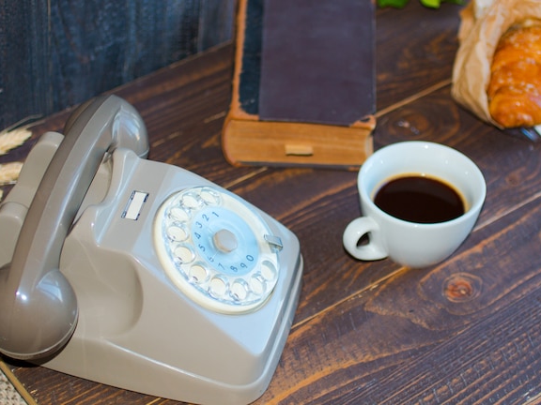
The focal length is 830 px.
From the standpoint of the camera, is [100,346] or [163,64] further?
[163,64]

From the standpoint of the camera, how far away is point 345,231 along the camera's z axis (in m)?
0.82

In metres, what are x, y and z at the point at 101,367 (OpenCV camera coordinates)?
(-0.15, 0.15, 0.73)

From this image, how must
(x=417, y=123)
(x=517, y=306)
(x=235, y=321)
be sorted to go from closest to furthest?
(x=235, y=321)
(x=517, y=306)
(x=417, y=123)

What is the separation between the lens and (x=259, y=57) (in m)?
0.96

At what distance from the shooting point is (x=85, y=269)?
2.28 feet

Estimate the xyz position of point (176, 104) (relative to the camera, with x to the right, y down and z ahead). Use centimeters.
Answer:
(-12, -12, 101)

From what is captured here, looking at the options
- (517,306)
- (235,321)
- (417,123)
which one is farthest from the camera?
(417,123)

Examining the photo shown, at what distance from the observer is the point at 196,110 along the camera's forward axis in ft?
3.31

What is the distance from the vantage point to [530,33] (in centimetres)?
97

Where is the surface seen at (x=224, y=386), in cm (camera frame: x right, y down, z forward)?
(-4, 16, 71)

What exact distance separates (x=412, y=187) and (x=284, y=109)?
16 centimetres

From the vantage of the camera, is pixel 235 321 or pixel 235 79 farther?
pixel 235 79

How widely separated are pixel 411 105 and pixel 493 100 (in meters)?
0.11

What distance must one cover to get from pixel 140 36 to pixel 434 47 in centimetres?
39

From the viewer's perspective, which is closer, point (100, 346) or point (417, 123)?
point (100, 346)

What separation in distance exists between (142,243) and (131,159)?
0.09 metres

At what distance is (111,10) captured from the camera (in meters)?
0.96

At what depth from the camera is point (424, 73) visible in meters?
1.06

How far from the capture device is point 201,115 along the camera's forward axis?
100 cm

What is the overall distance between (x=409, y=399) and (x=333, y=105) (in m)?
0.33

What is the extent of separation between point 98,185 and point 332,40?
370 mm

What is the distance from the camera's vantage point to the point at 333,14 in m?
1.00
